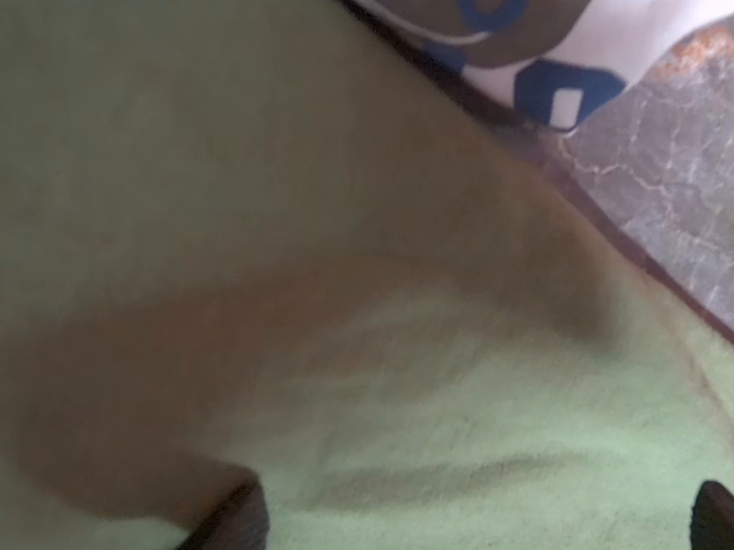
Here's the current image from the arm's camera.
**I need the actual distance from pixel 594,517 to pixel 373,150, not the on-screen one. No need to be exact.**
11 cm

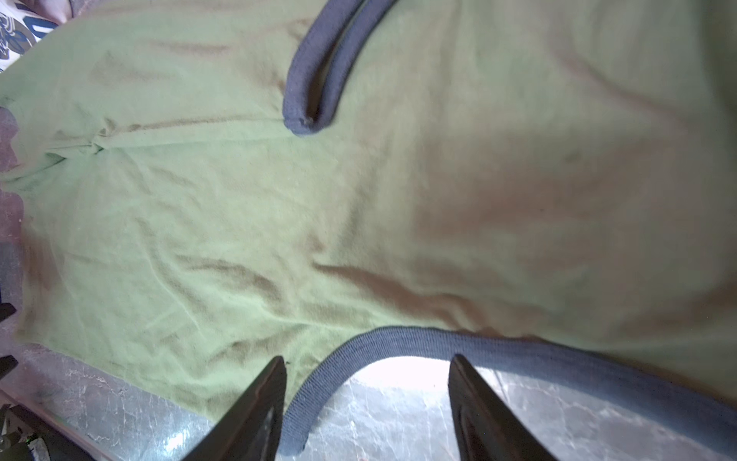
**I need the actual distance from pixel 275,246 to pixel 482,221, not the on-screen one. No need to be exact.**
13 cm

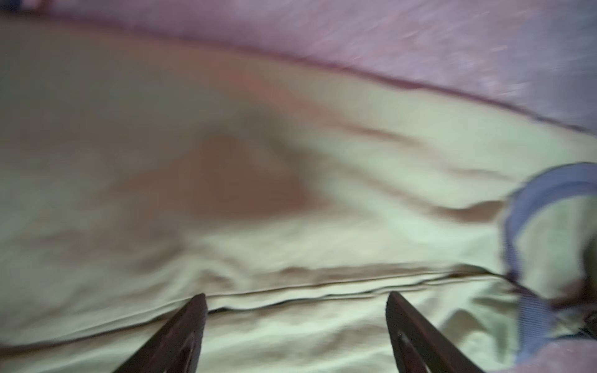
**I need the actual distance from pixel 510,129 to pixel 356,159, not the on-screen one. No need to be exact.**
16 cm

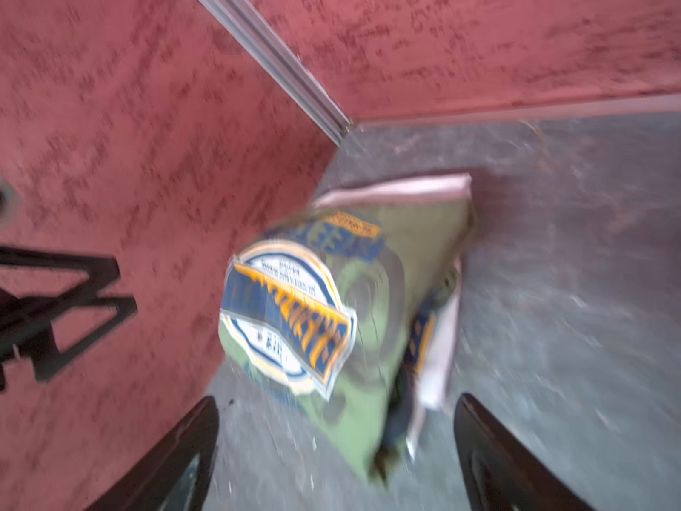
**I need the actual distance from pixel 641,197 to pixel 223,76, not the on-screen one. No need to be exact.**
49 cm

